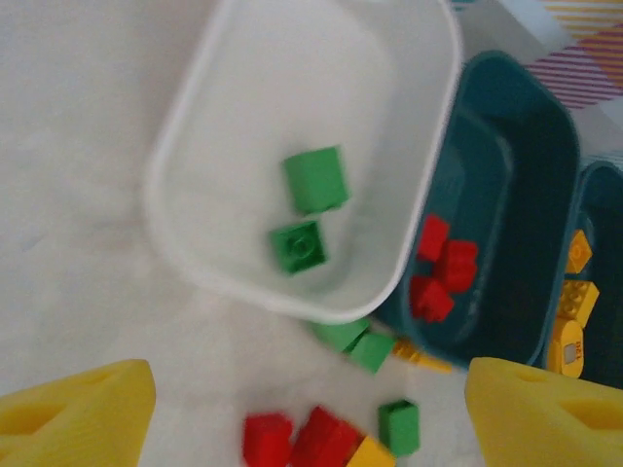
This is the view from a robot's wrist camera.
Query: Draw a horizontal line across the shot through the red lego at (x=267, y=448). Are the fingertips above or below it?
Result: In the shot, the fingertips are above the red lego at (x=267, y=448).
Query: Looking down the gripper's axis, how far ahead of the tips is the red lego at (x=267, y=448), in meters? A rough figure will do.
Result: 0.09 m along the approach axis.
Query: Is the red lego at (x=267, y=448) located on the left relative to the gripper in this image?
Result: Yes.
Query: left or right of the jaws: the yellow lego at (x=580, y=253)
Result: Going by the photo, right.
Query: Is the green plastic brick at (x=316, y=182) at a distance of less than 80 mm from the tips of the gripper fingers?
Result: No.
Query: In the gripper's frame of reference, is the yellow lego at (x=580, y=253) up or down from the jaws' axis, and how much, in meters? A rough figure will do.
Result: Move the gripper 0.11 m down.
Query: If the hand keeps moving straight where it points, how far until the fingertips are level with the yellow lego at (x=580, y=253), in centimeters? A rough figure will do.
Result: 27 cm.
